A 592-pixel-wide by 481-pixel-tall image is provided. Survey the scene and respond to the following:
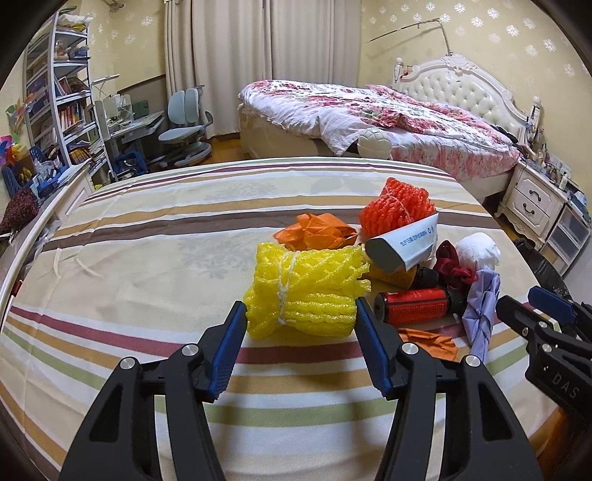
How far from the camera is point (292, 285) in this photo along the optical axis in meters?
0.11

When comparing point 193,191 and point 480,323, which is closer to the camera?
point 480,323

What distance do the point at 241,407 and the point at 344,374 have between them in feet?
0.21

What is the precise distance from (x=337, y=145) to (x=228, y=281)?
1.784 ft

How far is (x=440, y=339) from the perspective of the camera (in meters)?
0.12

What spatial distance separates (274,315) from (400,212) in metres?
0.13

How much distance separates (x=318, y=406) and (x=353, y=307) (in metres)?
0.06

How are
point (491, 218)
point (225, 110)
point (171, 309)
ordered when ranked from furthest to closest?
point (225, 110) > point (491, 218) > point (171, 309)

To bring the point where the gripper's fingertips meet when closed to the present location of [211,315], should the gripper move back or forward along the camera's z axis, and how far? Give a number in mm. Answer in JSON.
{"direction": "forward", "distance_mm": 22}

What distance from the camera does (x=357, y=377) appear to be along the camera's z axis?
0.12 metres

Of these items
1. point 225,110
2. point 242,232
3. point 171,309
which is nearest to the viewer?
point 171,309

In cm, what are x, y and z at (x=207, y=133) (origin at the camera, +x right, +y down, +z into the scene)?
(-109.5, -137.4, 230.1)

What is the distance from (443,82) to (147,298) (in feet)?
9.33

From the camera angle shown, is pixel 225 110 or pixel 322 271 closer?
pixel 322 271

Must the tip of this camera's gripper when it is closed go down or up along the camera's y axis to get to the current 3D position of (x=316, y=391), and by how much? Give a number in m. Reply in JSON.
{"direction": "down", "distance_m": 0.049}

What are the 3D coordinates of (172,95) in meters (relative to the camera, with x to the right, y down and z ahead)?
(-1.301, -1.581, 1.672)

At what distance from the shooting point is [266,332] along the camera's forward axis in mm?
118

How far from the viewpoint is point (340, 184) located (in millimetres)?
293

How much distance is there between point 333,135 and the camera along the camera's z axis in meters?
0.59

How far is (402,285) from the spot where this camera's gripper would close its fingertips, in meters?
0.08

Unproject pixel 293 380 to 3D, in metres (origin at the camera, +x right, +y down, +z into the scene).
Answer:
(-0.004, 0.079, 0.120)

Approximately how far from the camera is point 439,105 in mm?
1416

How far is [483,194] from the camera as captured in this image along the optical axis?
3.503 feet

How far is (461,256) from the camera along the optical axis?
0.15 metres

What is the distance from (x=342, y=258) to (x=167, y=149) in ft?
9.16

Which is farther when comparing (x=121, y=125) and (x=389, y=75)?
(x=389, y=75)

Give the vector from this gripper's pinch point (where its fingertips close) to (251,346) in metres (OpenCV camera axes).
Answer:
(-0.031, 0.029, 0.006)
